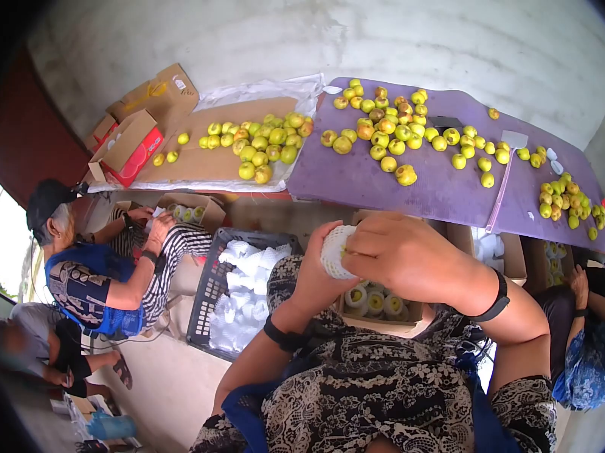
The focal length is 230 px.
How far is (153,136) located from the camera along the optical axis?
1114mm

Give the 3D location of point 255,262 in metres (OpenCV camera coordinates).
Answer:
(-0.187, 0.139, 0.893)

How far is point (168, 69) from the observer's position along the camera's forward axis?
1115 millimetres

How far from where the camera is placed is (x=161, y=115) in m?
1.333

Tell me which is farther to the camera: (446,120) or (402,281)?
(446,120)

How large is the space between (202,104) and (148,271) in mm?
1195

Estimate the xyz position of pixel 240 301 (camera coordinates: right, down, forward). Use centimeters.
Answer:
(-25.8, 30.5, 89.7)

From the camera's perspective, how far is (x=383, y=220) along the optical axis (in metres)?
0.215

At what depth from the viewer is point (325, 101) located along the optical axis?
1004 millimetres

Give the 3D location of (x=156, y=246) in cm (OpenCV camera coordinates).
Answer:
(-50.9, 6.3, 68.6)

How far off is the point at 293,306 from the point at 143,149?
1291 mm

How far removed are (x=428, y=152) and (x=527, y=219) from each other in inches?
18.45

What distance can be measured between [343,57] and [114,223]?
140.3 centimetres

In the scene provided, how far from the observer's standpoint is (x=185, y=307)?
107.4 cm

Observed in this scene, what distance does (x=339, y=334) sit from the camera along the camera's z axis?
0.516 m

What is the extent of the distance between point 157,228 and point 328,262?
2.249ft

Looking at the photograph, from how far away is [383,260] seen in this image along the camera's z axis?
19.8 cm

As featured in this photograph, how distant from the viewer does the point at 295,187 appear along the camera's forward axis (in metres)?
0.767

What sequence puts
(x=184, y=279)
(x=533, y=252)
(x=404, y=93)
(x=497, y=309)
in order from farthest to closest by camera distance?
(x=184, y=279) → (x=404, y=93) → (x=533, y=252) → (x=497, y=309)

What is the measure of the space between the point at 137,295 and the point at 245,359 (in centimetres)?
48.8

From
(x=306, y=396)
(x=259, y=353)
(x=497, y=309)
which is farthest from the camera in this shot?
(x=259, y=353)

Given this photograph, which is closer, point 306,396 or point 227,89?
point 306,396

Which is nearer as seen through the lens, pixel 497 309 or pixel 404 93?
pixel 497 309
